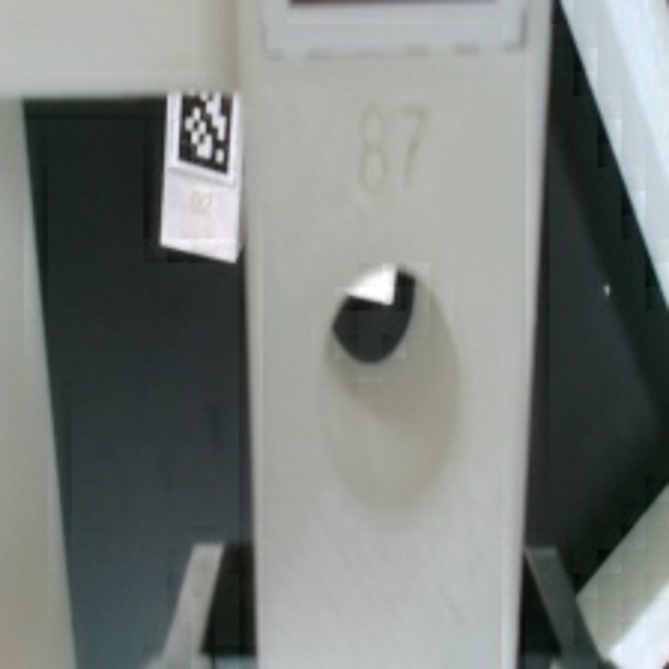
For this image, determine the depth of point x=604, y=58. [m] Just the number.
0.214

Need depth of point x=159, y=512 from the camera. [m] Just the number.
0.241

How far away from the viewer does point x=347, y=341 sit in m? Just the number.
0.233

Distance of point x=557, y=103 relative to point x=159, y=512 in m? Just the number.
0.224

